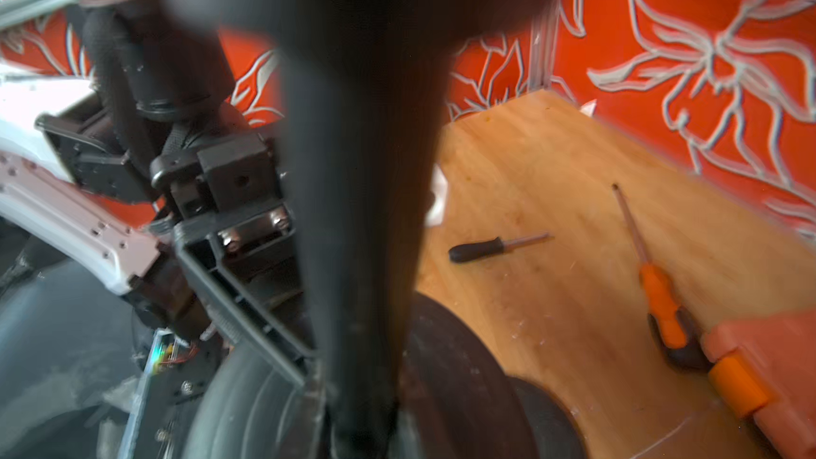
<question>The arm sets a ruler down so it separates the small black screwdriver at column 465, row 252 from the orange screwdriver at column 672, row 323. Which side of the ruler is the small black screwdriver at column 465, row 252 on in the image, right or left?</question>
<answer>left</answer>
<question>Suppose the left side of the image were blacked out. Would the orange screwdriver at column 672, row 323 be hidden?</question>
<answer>no</answer>
